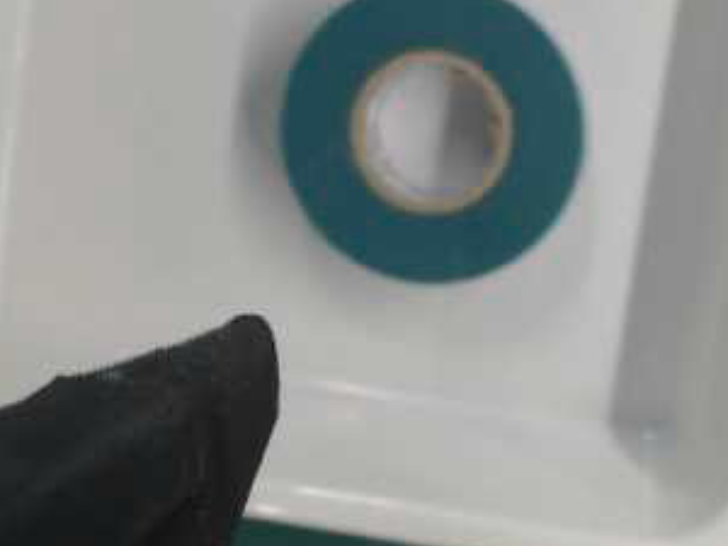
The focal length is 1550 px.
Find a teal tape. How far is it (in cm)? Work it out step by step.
Position in the image: (455, 18)
Opposite edges: (282, 129), (581, 129)
Span in pixels = 581 - 282 = 299 px
Real span: about 6.9 cm
Depth = focal length * real span / span in pixels = 1550 * 6.9 / 299 = 35.8 cm
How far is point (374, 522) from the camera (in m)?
0.35
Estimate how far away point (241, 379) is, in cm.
15.2
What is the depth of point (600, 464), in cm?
37.5
